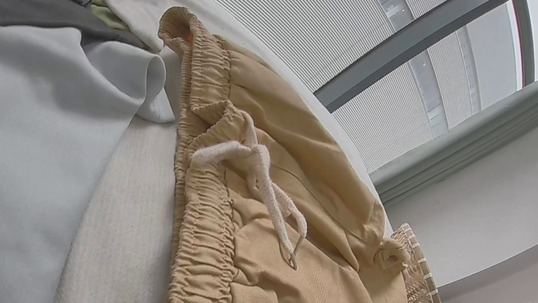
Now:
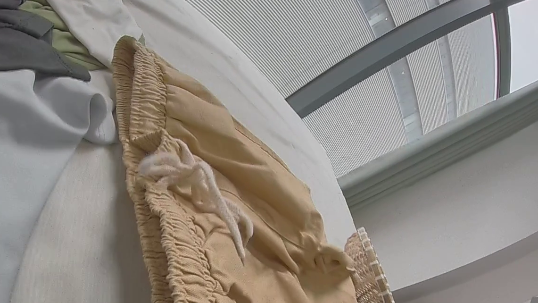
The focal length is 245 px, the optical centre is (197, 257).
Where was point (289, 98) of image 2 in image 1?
[316, 93]
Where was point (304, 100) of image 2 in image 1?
[329, 96]
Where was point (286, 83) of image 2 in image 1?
[310, 80]
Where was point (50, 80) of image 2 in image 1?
[98, 44]
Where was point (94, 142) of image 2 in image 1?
[148, 119]
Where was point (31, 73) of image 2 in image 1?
[77, 32]
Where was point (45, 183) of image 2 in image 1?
[95, 160]
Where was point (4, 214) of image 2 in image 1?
[44, 194]
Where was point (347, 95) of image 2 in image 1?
[374, 89]
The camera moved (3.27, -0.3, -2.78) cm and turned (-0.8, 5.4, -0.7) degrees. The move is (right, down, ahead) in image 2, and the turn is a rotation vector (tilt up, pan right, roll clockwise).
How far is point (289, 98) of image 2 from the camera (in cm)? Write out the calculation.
Match in image 1: (316, 93)
Lens distortion: too large to triangulate
Depth by eye ≈ 123.8 cm
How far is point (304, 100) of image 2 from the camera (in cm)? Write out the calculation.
Match in image 1: (329, 96)
Lens distortion: too large to triangulate
Depth by eye ≈ 118.2 cm
